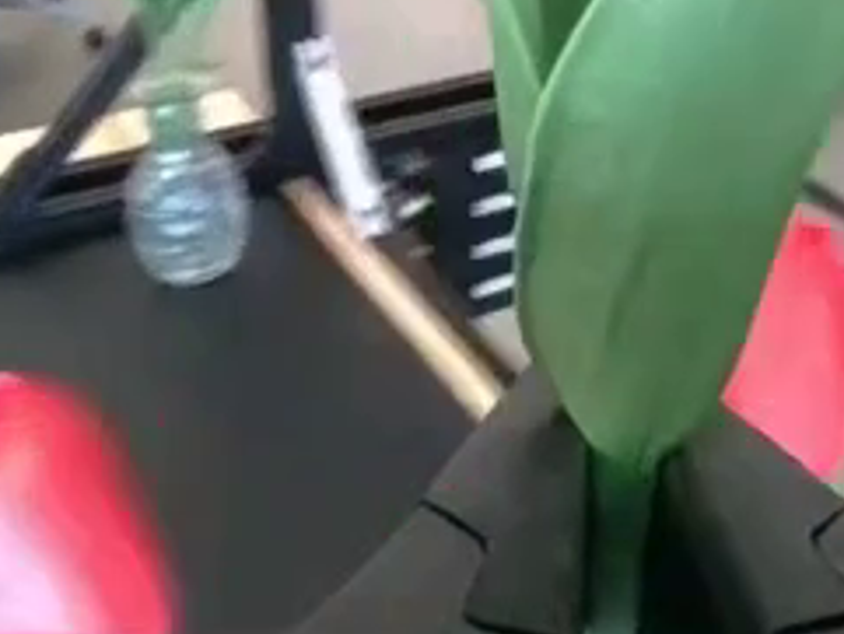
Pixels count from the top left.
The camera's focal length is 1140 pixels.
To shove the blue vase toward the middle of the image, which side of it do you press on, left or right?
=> Left
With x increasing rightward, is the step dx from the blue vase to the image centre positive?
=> Yes
